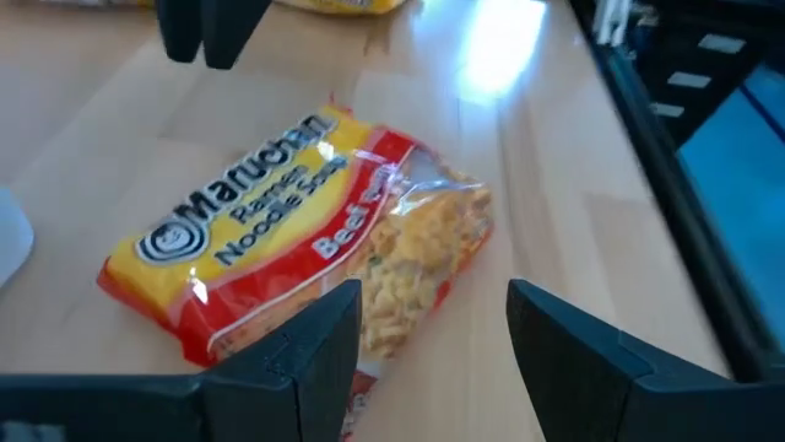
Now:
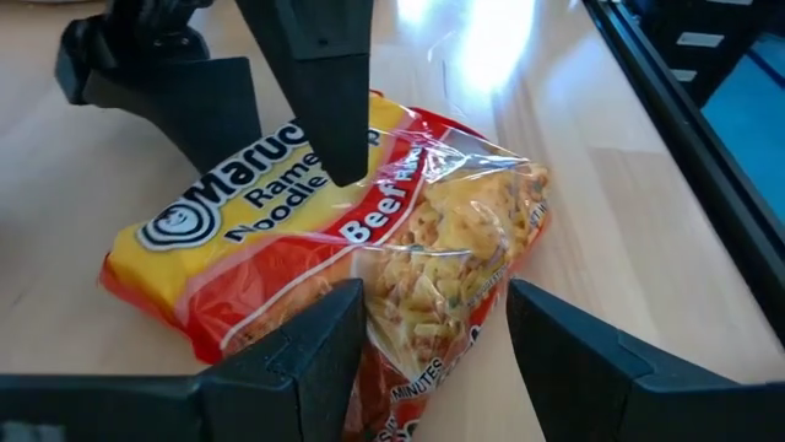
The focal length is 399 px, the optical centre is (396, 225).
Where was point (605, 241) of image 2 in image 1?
hidden
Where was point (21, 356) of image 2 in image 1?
hidden
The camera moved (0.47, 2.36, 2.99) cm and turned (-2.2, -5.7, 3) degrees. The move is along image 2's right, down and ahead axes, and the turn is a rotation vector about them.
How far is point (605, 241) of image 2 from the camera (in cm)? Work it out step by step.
Match in image 1: hidden, so can't triangulate
Estimated depth ≈ 13.9 cm
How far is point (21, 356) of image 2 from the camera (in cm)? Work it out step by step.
Match in image 1: hidden, so can't triangulate
Estimated depth ≈ 11.2 cm
